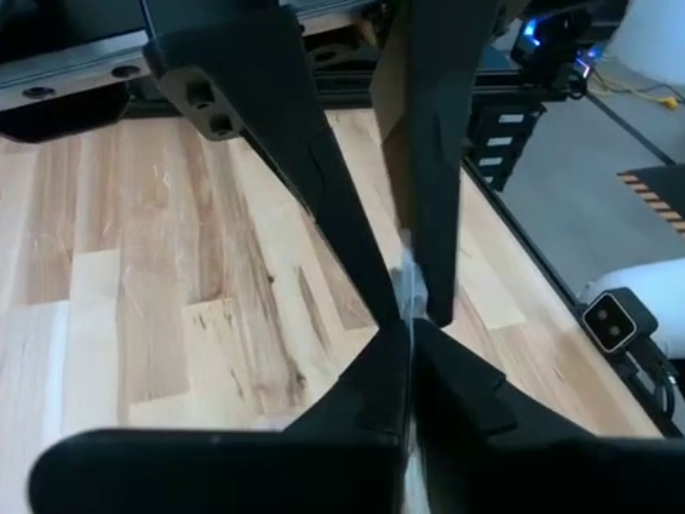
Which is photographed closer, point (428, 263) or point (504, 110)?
point (428, 263)

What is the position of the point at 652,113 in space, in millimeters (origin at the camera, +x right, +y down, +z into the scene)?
(1693, -782, 2474)

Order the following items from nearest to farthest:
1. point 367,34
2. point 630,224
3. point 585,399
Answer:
point 367,34 < point 585,399 < point 630,224

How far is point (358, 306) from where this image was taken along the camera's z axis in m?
0.43

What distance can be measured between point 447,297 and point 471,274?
14.88 inches

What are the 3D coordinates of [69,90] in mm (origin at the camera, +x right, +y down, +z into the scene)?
(-64, -39, 109)

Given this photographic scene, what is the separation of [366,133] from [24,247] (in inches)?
16.54

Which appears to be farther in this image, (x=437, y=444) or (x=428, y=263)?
(x=428, y=263)

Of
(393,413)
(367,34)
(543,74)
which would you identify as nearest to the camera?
(393,413)

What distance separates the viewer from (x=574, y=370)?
16.10 inches

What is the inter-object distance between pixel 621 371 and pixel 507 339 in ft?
0.34

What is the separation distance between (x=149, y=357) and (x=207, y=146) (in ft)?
0.96

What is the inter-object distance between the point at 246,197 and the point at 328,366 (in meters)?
0.22

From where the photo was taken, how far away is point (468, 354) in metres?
0.08

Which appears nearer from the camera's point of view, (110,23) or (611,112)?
(110,23)

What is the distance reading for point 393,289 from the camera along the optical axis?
0.368ft

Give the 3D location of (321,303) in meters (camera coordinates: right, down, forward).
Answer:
(-0.019, 0.043, 0.424)

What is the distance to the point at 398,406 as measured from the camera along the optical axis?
0.07m

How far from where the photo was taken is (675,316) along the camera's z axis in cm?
63.4

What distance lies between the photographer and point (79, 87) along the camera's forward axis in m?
0.11

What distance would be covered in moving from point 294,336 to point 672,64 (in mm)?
3317

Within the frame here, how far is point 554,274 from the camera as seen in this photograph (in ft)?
1.61

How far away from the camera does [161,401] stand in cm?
34.3
